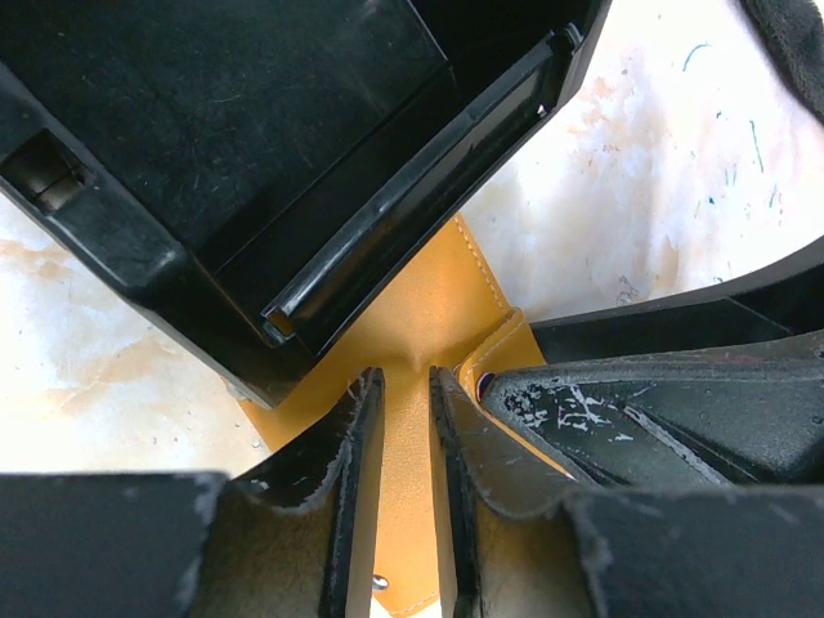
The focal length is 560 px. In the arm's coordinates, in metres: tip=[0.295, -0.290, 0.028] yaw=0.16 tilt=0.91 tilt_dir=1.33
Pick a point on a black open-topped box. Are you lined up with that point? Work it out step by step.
Black open-topped box: pixel (240, 144)
Spot straight below the gripper: (395, 378)
Error right in the image ≈ -0.039 m
Error up in the image ≈ 0.062 m
Image right, in the arm's axes = (cos(yaw), sin(yaw)) = (cos(0.16), sin(0.16)) = (0.987, 0.159)
Image up, in the arm's axes = (-sin(yaw), cos(yaw)) = (-0.159, 0.987)
Move = error right × image right + error up × image up = -0.039 × (0.987, 0.159) + 0.062 × (-0.159, 0.987) = (-0.048, 0.055) m
Goal = tip + move = (0.295, -0.290) + (-0.048, 0.055) = (0.247, -0.235) m
Length of the move = √((-0.048)² + 0.055²) = 0.073 m
Lined up (within 0.02 m)? 0.073 ≥ 0.02, so no
